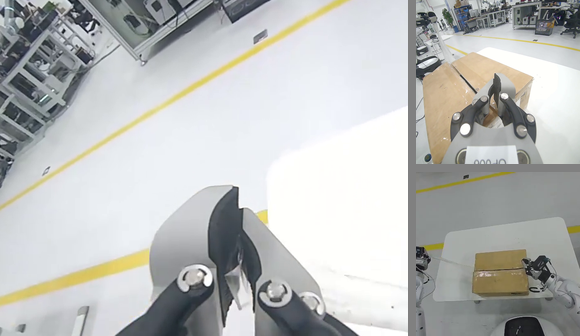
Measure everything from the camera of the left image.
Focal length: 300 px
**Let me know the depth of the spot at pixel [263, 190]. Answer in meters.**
1.44 m

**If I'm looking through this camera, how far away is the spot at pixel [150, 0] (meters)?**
3.26 m

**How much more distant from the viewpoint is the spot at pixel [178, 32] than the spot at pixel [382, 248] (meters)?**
3.17 m

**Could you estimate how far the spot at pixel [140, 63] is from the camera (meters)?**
3.76 m

